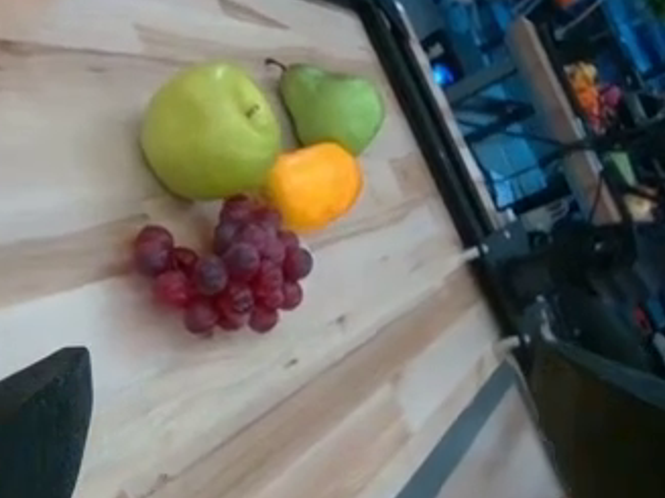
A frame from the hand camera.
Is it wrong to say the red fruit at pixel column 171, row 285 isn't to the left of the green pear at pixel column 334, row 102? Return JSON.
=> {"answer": "yes"}
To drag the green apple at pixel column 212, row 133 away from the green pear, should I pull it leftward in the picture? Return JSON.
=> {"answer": "yes"}
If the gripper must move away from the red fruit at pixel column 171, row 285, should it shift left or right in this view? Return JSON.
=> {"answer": "right"}
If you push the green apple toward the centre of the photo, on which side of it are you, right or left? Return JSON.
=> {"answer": "left"}
